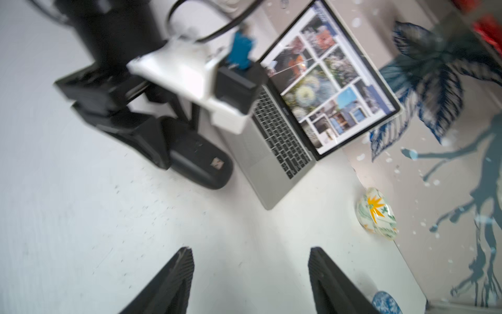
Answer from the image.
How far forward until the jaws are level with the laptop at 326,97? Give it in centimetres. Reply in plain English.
Moving straight along its axis, the tool tip reaches the level of the laptop at 326,97 after 38.0 cm.
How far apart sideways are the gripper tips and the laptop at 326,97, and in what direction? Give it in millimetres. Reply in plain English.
Seen from the wrist camera, the laptop at 326,97 is offset from the fingertips by 180 mm right.
